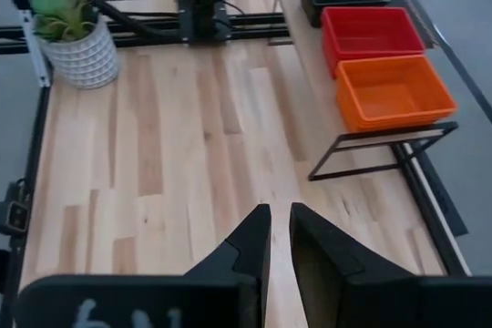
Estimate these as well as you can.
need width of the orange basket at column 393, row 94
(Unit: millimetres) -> Something like 159 mm.
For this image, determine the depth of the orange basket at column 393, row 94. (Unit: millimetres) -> Its depth is about 502 mm.
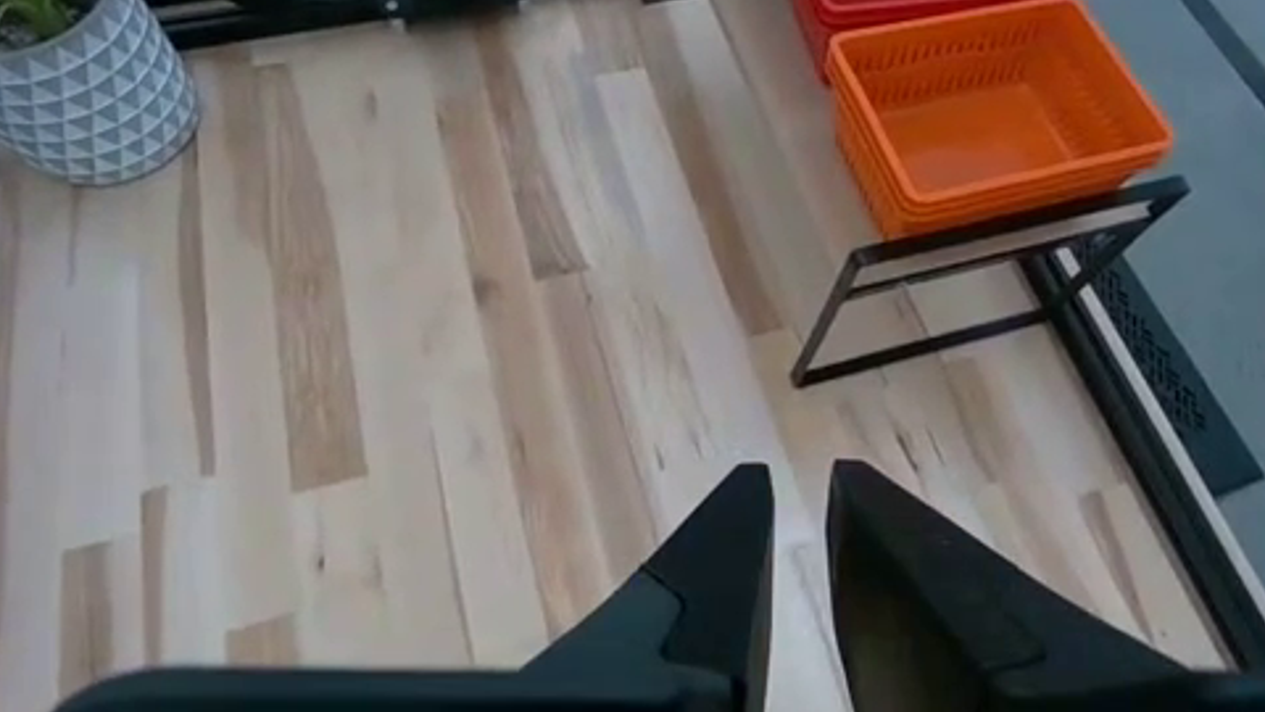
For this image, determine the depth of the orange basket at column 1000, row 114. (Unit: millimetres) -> Its depth is about 505 mm.
